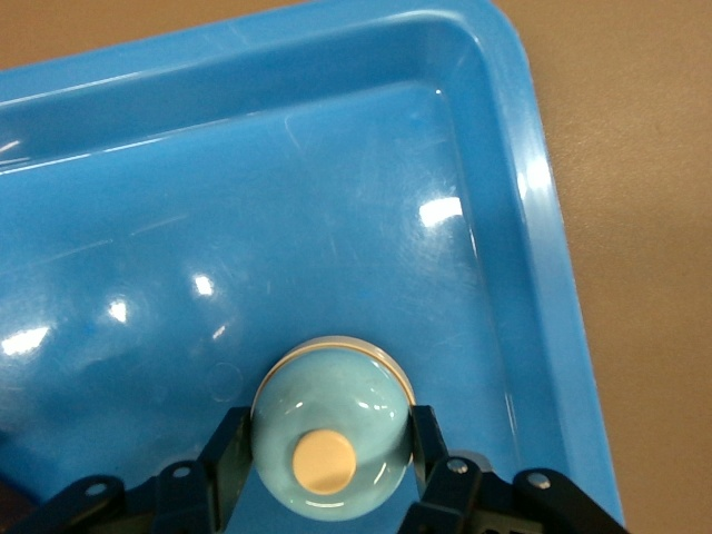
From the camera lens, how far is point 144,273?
183 mm

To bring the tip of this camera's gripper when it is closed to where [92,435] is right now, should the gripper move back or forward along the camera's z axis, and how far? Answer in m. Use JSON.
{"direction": "forward", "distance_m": 0.019}

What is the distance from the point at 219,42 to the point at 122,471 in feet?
0.58

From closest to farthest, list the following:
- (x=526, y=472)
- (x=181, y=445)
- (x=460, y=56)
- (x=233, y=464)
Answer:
1. (x=526, y=472)
2. (x=233, y=464)
3. (x=460, y=56)
4. (x=181, y=445)

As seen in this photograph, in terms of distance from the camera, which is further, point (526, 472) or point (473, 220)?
point (473, 220)

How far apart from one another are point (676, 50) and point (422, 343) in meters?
0.16

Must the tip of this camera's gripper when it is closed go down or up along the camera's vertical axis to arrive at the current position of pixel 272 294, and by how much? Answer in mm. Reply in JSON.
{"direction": "up", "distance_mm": 49}

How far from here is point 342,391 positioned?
140mm

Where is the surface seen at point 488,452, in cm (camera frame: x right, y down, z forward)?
(5.3, 7.5, 17.5)

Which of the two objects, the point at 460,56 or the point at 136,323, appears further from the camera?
the point at 136,323

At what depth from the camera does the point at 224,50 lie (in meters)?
0.15

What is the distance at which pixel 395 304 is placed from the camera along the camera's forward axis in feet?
0.58

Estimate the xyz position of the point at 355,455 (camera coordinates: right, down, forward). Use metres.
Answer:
(-0.001, 0.058, 0.133)

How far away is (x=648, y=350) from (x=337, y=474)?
136 mm

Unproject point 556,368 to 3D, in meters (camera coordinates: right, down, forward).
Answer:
(0.068, 0.034, 0.147)

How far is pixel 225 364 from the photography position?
7.12 inches

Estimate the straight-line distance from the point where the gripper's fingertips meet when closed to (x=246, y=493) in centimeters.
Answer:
5.3

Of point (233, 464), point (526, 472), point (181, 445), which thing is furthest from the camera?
point (181, 445)

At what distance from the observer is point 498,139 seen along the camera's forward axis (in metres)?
0.15

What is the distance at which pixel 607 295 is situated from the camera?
0.580 feet

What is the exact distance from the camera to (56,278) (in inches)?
7.29

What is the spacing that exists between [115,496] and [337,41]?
156mm

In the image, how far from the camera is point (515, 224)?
0.498 feet

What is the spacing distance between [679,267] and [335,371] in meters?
0.15

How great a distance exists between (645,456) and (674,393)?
29mm

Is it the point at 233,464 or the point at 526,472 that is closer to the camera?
the point at 526,472

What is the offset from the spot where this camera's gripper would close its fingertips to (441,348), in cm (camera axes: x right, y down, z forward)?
(4.5, -2.7, 1.3)
